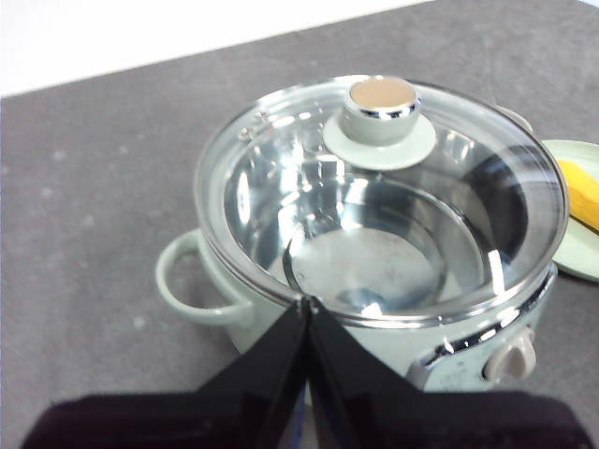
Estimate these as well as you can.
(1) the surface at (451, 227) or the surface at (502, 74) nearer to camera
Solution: The surface at (451, 227).
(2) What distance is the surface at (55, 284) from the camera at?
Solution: 411 millimeters.
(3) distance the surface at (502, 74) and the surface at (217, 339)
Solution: 587 millimeters.
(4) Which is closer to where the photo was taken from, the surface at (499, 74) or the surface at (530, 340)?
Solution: The surface at (530, 340).
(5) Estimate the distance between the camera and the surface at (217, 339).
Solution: 367 millimeters.
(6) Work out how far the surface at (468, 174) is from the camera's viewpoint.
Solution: 349 millimeters.
